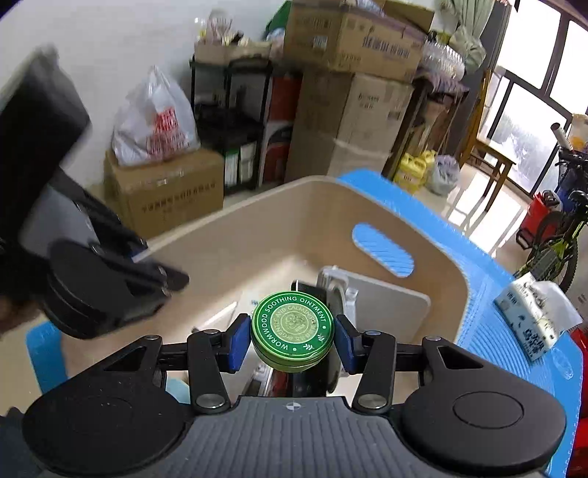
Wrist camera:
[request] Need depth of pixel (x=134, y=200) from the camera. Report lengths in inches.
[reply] approximately 30.6 inches
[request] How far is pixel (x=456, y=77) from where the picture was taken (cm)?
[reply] approximately 105.2 centimetres
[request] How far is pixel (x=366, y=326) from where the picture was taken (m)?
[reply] approximately 0.274 metres
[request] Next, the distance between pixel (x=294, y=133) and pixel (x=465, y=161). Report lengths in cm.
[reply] approximately 124.1 centimetres
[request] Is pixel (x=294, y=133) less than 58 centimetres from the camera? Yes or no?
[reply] no
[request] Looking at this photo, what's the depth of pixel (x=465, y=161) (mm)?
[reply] approximately 1498 millimetres
